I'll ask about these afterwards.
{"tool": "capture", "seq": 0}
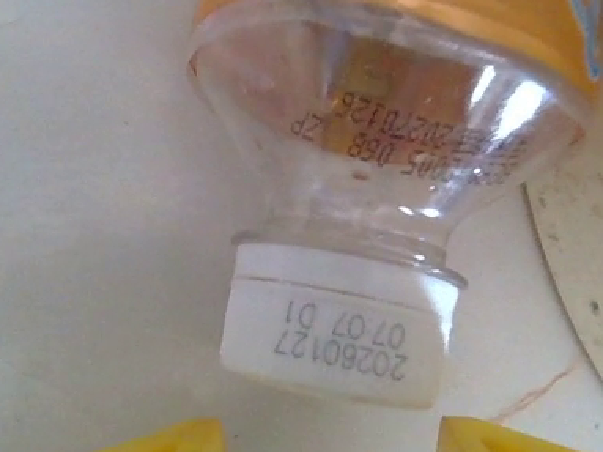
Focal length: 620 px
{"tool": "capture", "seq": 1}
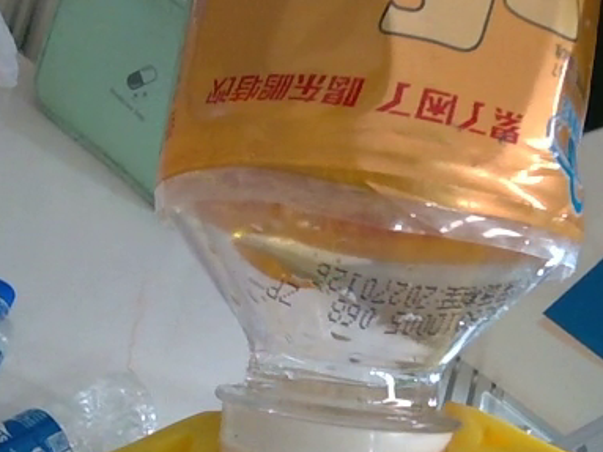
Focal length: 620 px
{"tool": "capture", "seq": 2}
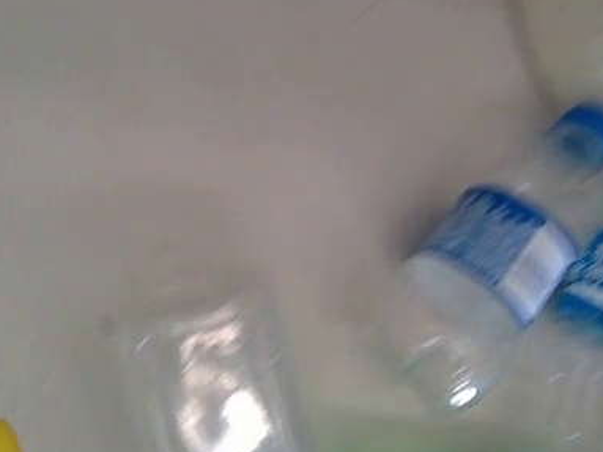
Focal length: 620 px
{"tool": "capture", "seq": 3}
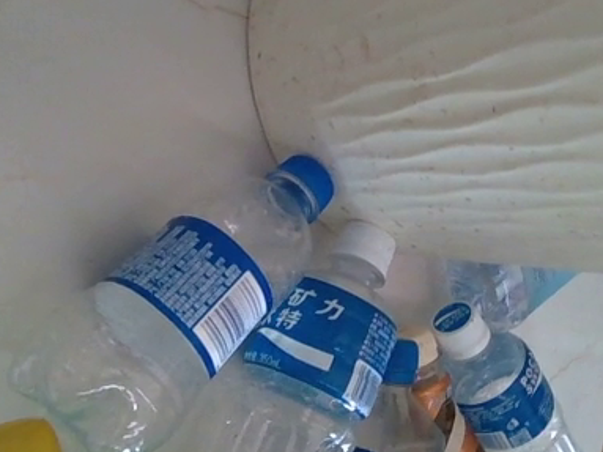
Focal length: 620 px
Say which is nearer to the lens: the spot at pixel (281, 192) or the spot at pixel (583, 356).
spot at pixel (281, 192)
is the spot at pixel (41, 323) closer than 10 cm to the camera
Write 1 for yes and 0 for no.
0
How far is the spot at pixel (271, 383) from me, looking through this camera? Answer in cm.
27.3
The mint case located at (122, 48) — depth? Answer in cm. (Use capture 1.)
65.4
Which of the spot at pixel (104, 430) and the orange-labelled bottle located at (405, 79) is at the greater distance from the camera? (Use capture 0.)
spot at pixel (104, 430)
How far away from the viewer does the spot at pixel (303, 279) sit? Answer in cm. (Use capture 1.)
7.8
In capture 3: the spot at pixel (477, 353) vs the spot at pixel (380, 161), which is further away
spot at pixel (477, 353)
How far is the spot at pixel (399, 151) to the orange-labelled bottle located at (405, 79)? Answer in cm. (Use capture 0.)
0.9
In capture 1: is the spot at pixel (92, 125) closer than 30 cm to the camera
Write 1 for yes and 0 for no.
0
